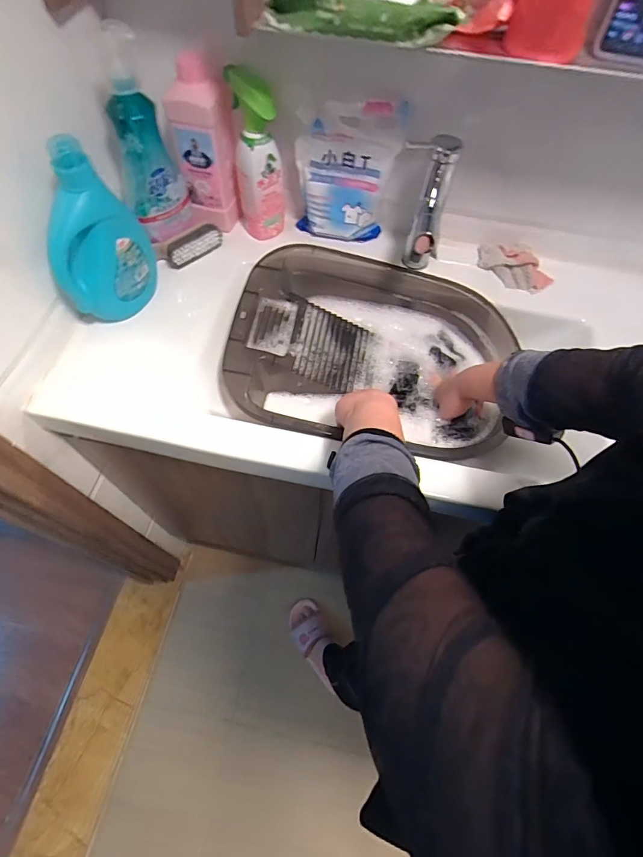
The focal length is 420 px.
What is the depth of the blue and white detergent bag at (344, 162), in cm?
67.4
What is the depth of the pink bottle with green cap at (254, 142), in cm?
67.6
